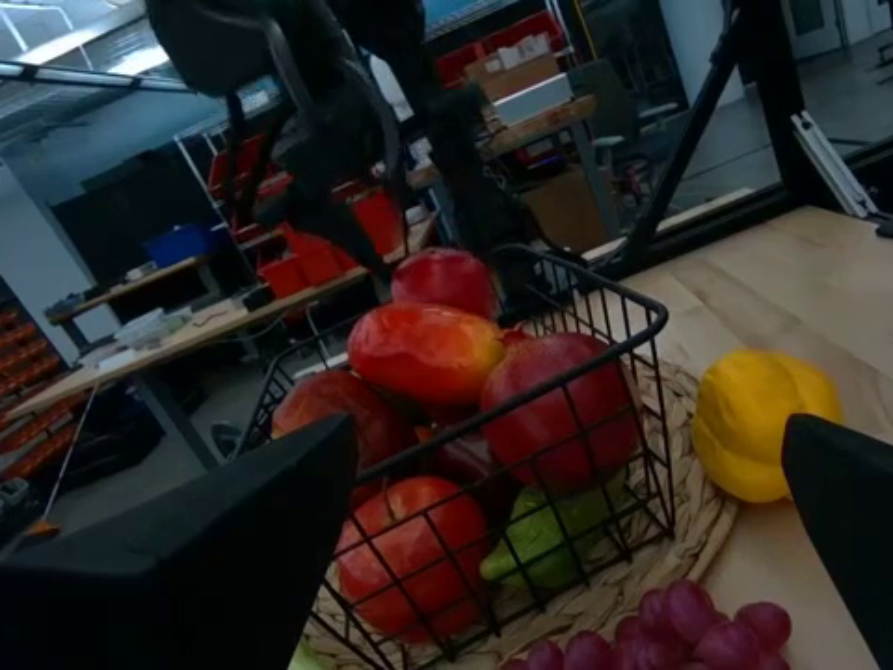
(1) Which of the basket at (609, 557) and the dark-red fruit at (761, 615) sits nearer to my fingertips? Answer in a sentence.
Solution: For the basket versus the dark-red fruit at (761, 615), the item nearer the tool tip is the dark-red fruit.
(2) Tool tip moves 35 cm along its heading. Still short of the red apple at (538, 427) afterwards? Write 1 for yes and 0 for no.
Solution: 0
